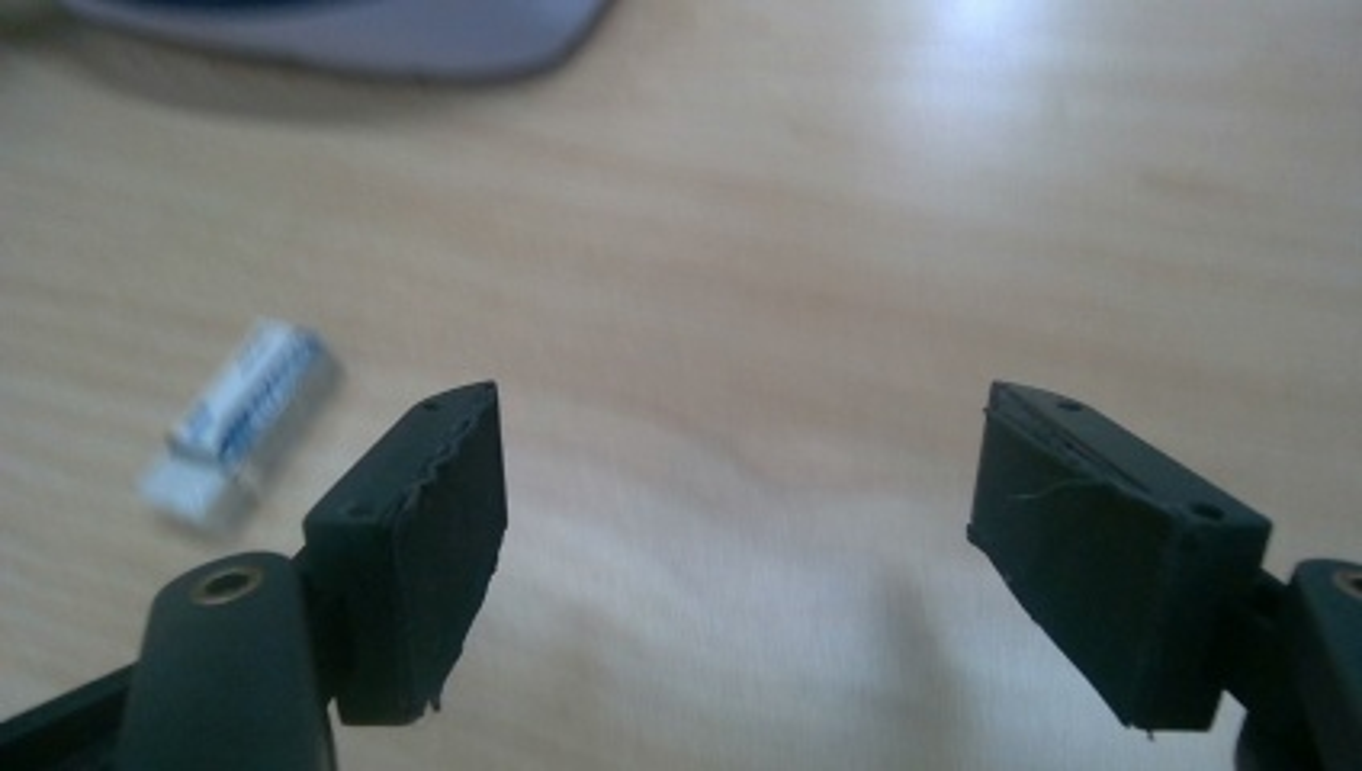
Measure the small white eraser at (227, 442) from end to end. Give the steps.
Real span ≈ 4.5 cm
Edge pixels: (176, 518), (304, 329)
Apparent span = √((304 - 176)² + (518 - 329)²) = 228 px
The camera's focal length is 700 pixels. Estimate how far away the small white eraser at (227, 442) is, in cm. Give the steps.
Distance from the camera = focal length × real span / apparent span = 700 × 4.5 / 228 = 13.8 cm
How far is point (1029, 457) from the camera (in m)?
0.082
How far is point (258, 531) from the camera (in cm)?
13.9
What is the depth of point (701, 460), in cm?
14.1
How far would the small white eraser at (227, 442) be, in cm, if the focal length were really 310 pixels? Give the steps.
Distance from the camera = focal length × real span / apparent span = 310 × 4.5 / 228 = 6.1 cm
